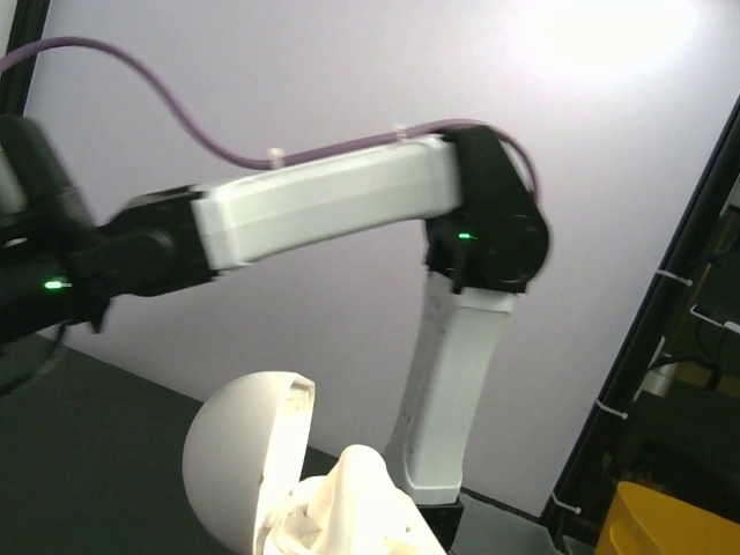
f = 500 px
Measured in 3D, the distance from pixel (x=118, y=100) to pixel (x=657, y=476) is 107.6 cm.
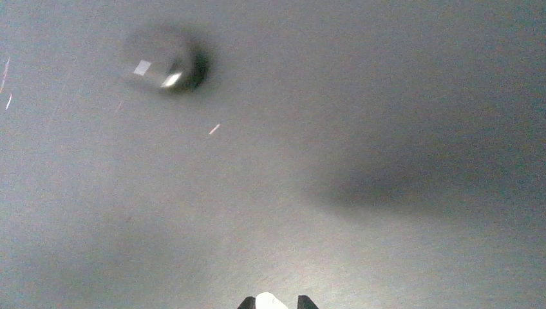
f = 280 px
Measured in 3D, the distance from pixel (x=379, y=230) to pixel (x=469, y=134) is 6.6 cm.
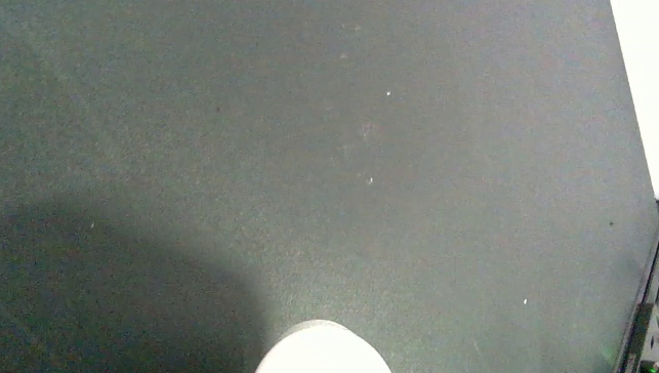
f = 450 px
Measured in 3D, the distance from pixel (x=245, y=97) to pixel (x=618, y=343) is 37.2 cm.
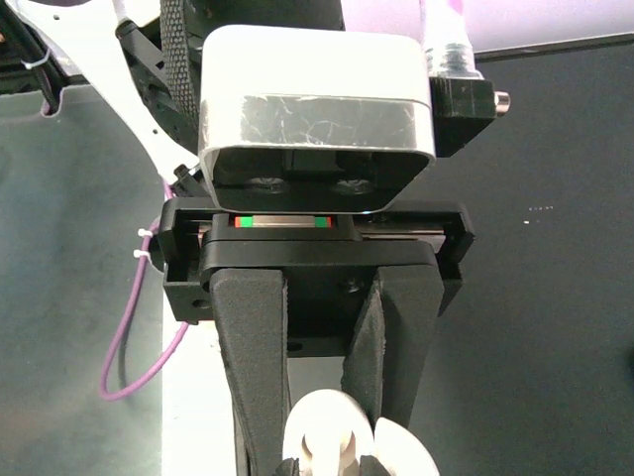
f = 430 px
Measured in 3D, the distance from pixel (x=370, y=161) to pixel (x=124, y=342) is 45.8 cm.
